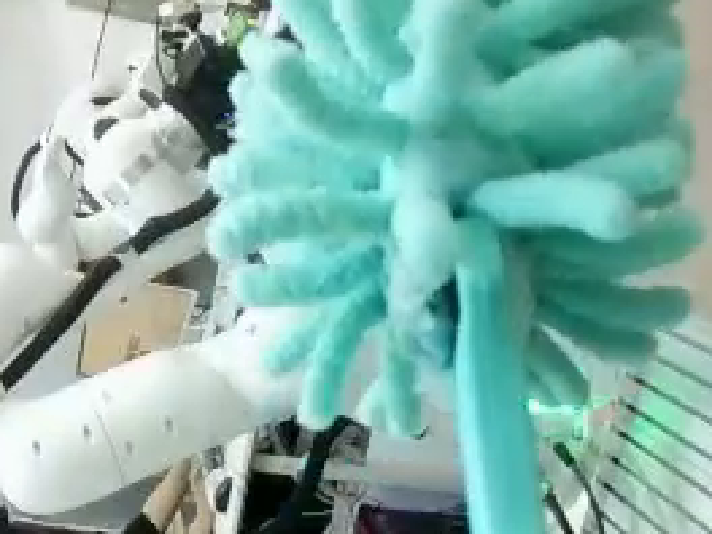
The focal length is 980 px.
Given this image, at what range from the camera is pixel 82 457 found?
2.765 ft

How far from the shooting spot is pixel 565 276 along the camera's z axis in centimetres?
15.5

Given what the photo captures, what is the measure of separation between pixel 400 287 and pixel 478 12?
4.3 cm

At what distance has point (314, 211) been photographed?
151mm

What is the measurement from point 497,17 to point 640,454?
2.625 ft

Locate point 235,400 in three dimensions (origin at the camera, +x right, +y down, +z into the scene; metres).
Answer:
(-0.116, 0.126, 0.931)

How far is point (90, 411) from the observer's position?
854 mm

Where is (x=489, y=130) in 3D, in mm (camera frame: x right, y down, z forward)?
(20, -21, 145)

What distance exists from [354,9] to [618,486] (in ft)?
2.779

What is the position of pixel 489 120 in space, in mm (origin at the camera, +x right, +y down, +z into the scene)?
(19, -22, 144)

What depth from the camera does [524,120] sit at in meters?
0.144

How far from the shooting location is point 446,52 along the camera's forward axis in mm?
142

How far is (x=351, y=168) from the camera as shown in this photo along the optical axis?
0.152 m

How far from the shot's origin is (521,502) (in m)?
0.119

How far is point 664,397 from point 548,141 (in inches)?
30.32

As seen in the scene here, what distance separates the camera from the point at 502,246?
14.2cm
